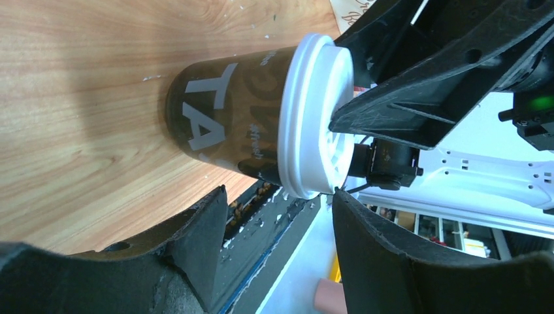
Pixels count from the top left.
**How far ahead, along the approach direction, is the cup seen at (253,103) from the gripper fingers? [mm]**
25 millimetres.

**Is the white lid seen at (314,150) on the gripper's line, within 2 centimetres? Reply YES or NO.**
NO.

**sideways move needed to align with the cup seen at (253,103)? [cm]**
1.2 centimetres to the left.

